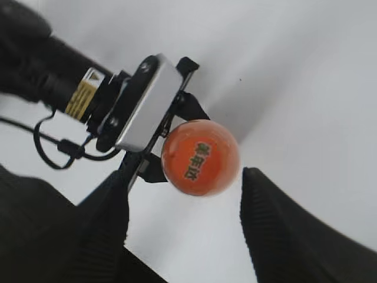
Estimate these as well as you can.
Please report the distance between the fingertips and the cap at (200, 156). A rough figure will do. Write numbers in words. Five centimetres.
